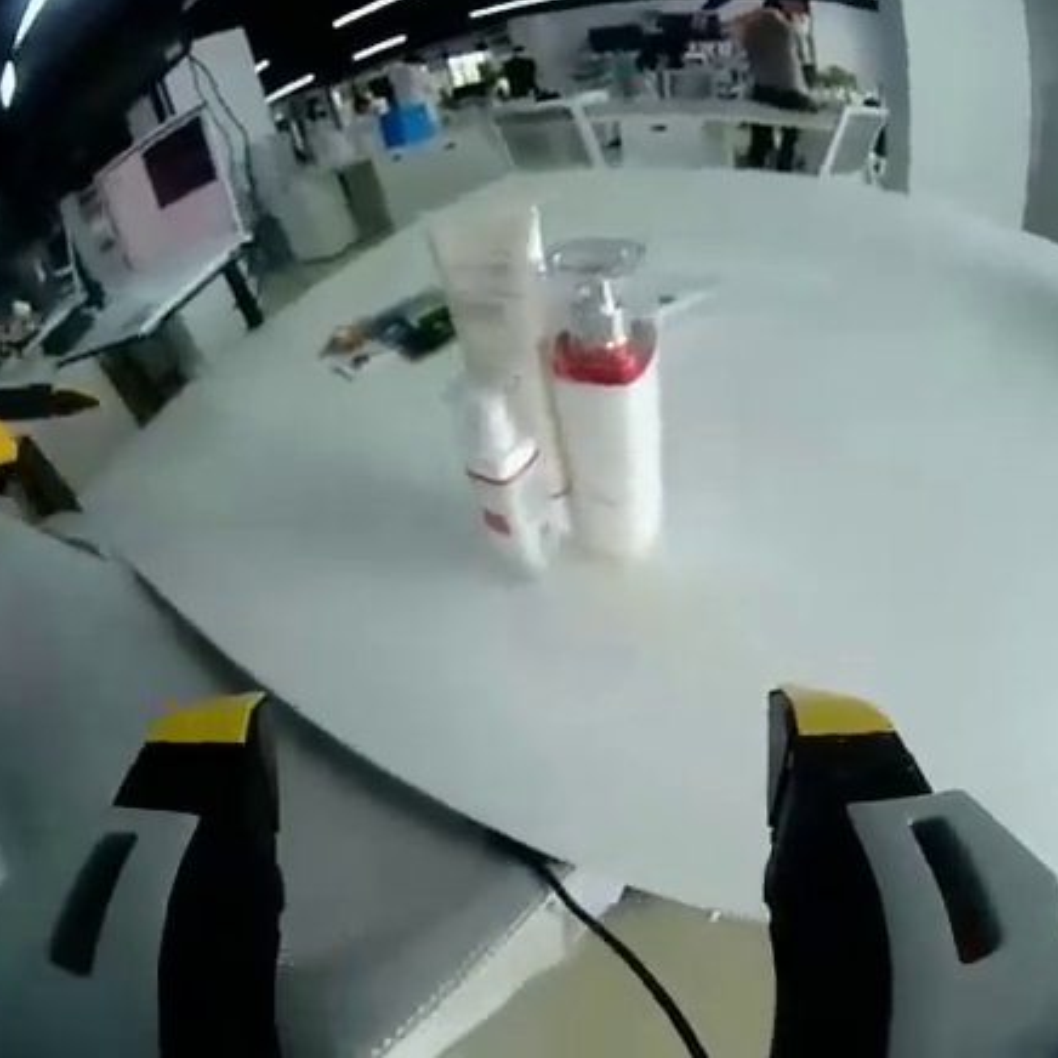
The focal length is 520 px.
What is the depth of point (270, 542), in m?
0.351
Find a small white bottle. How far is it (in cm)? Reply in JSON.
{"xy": [503, 457], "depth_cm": 22.1}
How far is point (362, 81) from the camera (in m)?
4.448
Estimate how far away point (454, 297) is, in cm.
22.3
